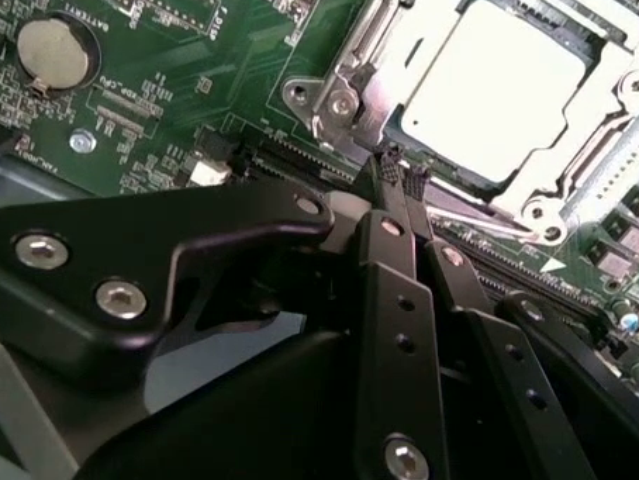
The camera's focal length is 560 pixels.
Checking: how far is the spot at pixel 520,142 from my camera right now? It's roughly 15.9 cm from the lens.
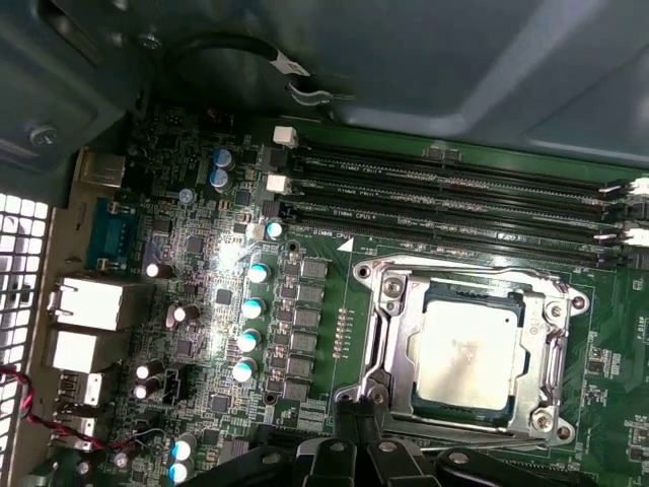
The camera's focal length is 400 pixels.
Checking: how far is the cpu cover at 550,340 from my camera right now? It's roughly 16.8 cm from the lens.
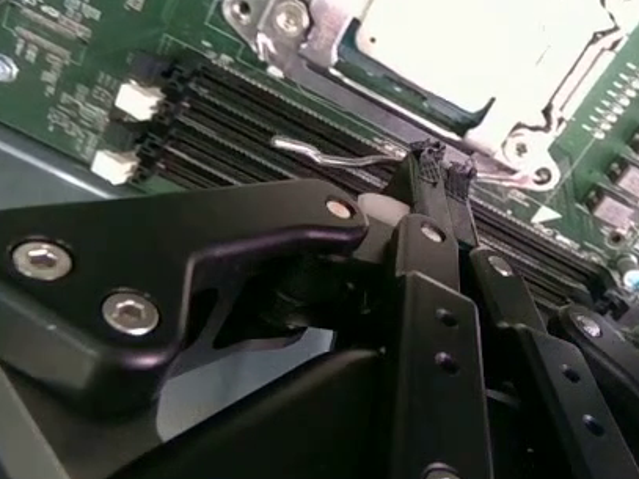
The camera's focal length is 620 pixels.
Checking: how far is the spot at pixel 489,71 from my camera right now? It's roughly 15.3 cm from the lens.
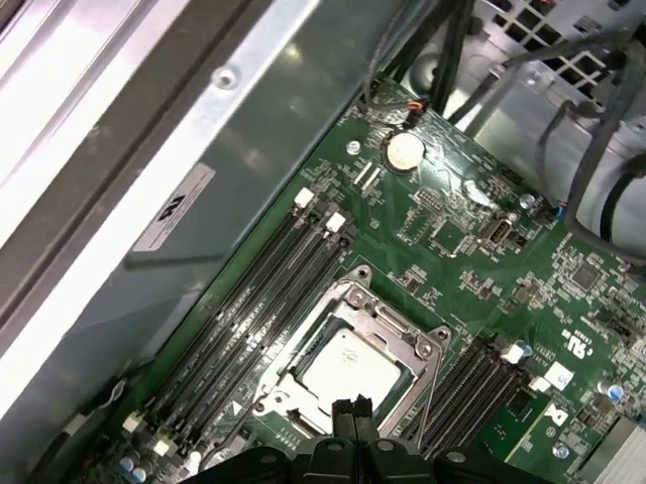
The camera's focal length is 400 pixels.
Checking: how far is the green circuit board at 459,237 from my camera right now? It's roughly 22.1 cm from the lens.
